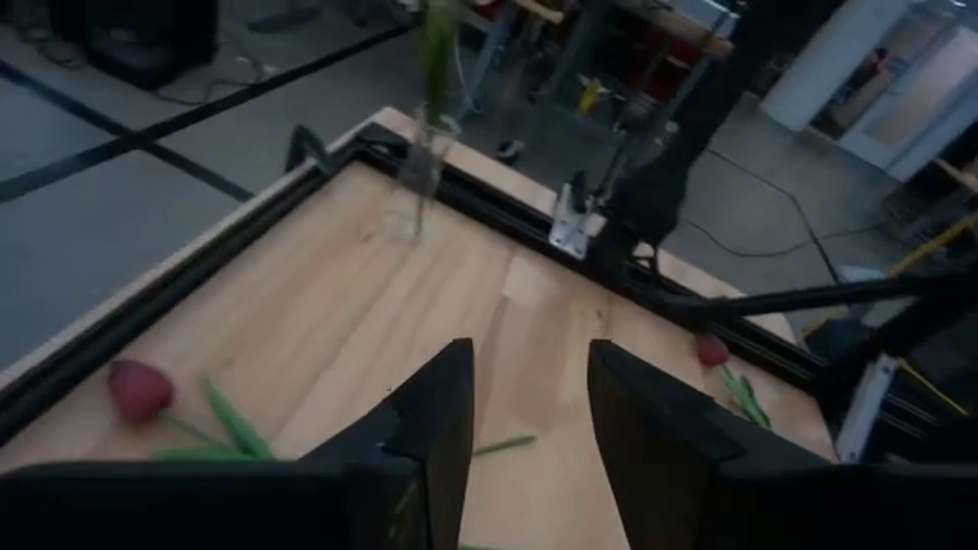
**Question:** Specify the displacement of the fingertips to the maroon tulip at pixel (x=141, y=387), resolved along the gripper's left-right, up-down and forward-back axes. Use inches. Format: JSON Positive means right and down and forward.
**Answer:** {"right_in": -9.5, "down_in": 4.8, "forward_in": 7.2}

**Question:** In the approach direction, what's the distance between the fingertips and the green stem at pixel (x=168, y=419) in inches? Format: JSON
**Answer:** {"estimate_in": 7.4}

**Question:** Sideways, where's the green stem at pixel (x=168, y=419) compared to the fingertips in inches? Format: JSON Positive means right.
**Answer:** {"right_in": -9.2}

